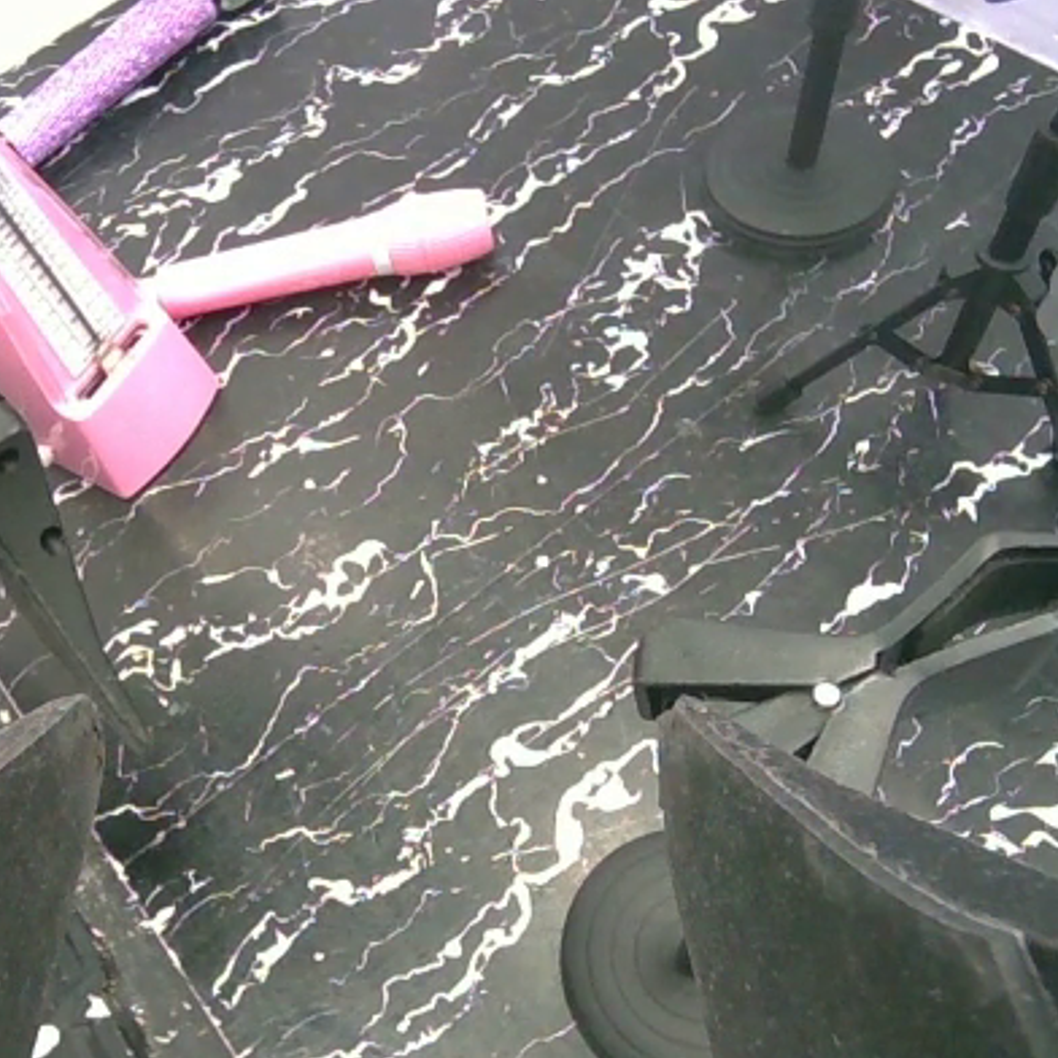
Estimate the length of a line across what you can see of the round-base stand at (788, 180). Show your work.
Physical size ≈ 10.6 cm
Edge pixels: (705, 180), (900, 180)
Size in the image = 900 - 705 = 195 px
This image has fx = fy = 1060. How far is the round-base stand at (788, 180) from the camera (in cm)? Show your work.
Distance = focal length · physical size / size in the image = 1060 · 10.6 / 195 = 57.6 cm
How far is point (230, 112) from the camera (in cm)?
73.8
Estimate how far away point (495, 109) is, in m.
0.69
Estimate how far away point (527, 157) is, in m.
0.67
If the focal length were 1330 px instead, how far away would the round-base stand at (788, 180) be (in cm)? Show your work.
Distance = focal length · physical size / size in the image = 1330 · 10.6 / 195 = 72.3 cm
